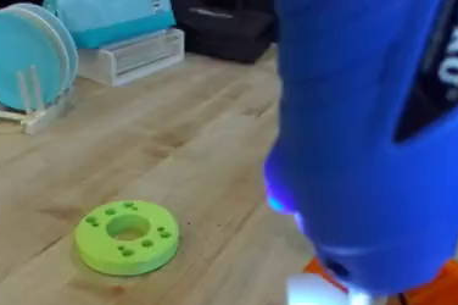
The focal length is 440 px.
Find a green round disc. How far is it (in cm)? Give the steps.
Location: (126, 234)
Endpoints: (76, 237), (178, 237)
Size in the image = 178 - 76 = 102 px
Physical size ~ 8.6 cm
Distance from the camera = focal length * physical size / size in the image = 440 * 8.6 / 102 = 37.1 cm
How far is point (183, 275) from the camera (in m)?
0.387
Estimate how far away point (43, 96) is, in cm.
55.9
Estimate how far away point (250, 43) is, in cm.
81.4
